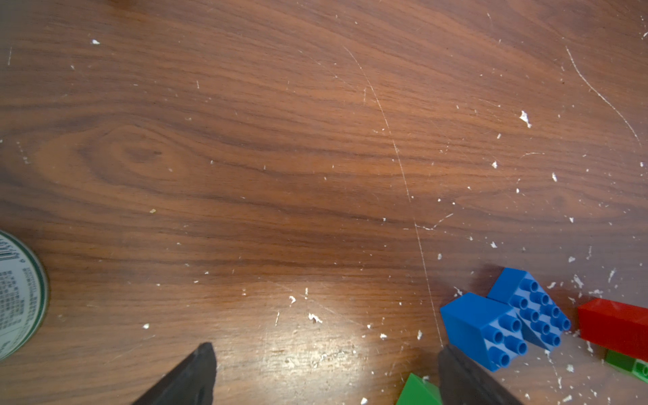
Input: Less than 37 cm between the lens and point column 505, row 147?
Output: yes
